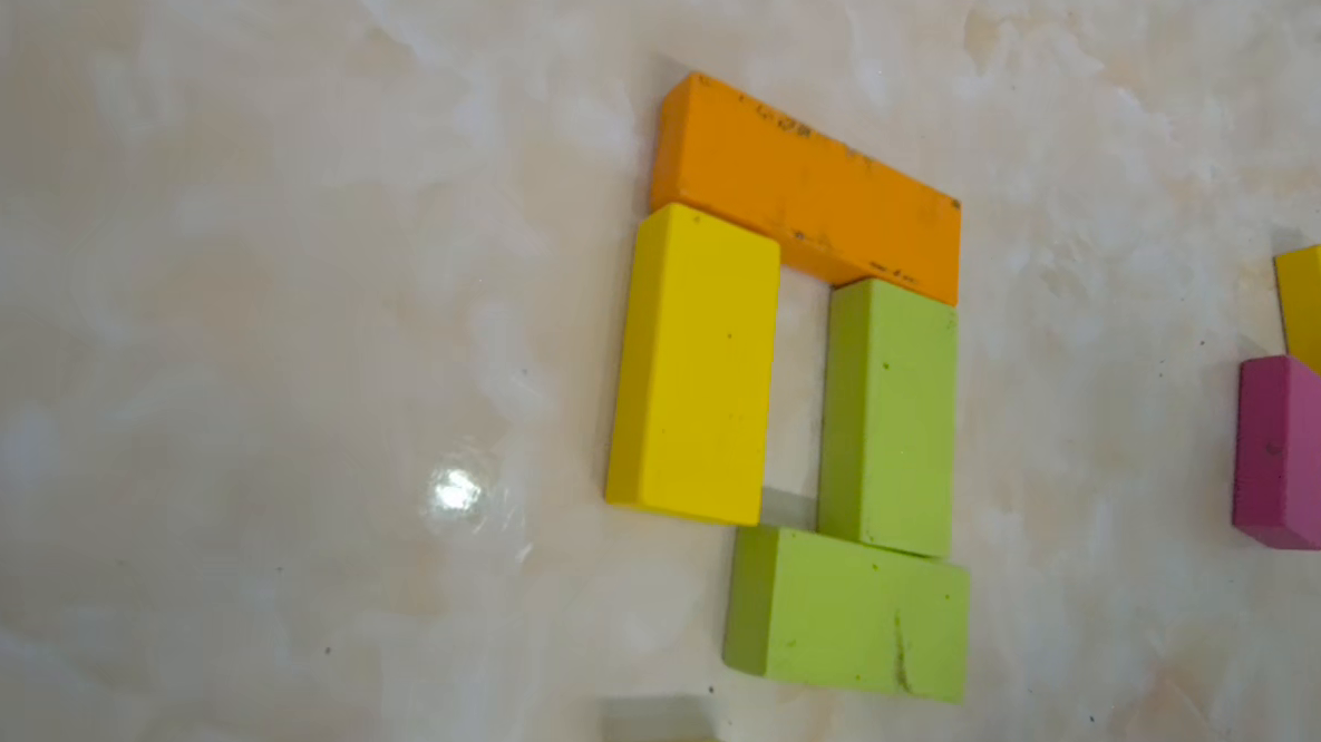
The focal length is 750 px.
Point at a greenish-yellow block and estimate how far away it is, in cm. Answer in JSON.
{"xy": [889, 329], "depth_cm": 18.1}
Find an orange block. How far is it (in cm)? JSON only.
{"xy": [747, 166], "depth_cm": 16.8}
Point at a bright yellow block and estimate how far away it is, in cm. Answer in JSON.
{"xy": [1320, 273], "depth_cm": 28.8}
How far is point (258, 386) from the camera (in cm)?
13.2
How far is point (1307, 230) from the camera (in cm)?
31.5
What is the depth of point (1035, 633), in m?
0.213
